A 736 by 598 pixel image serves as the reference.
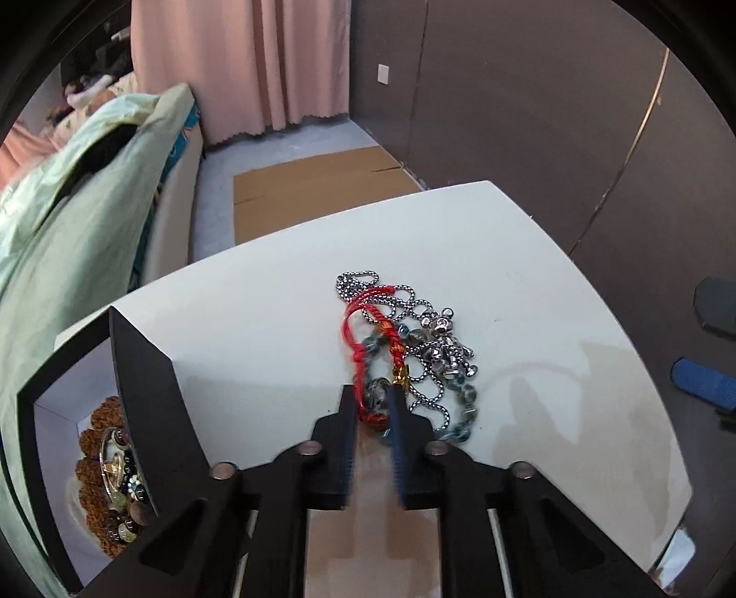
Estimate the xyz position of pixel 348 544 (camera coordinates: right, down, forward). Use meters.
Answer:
(-0.010, 0.100, 0.097)

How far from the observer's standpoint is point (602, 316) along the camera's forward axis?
159 millimetres

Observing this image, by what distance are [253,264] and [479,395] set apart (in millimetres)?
158

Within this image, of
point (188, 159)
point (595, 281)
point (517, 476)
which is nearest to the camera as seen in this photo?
point (517, 476)

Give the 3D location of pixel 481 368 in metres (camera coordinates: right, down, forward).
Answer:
(0.060, 0.026, 0.143)

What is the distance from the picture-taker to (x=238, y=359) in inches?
5.53

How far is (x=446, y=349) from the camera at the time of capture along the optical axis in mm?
145

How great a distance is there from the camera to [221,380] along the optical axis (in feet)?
0.44

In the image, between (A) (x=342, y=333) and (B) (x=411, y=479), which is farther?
(A) (x=342, y=333)

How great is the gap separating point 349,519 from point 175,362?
0.416 feet

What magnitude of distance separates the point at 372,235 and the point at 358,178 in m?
0.92

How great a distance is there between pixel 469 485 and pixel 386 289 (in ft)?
0.40

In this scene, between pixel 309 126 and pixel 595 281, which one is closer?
pixel 595 281

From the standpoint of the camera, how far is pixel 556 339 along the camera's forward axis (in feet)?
0.50

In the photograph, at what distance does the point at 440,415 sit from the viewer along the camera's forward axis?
5.12 inches

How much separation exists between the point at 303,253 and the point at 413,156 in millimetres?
974

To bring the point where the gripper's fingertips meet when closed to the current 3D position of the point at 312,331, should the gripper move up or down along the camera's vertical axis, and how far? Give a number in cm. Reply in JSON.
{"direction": "up", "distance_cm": 2.8}

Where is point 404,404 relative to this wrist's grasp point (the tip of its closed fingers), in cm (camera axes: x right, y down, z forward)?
(1.3, -0.3, -2.7)

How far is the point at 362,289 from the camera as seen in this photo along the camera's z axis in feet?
0.54

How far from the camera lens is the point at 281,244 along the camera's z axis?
0.18 m

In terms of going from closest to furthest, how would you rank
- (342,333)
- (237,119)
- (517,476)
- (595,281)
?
(517,476), (342,333), (595,281), (237,119)

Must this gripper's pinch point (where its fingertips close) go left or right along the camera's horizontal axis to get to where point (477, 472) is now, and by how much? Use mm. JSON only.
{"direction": "right", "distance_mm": 30}

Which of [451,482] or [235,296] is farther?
[235,296]

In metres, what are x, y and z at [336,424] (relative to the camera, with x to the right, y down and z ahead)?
(-0.012, 0.037, 0.093)

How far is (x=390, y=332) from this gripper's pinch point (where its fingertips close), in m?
0.03

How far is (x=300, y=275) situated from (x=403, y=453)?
0.13 m

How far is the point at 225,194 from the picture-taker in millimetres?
929
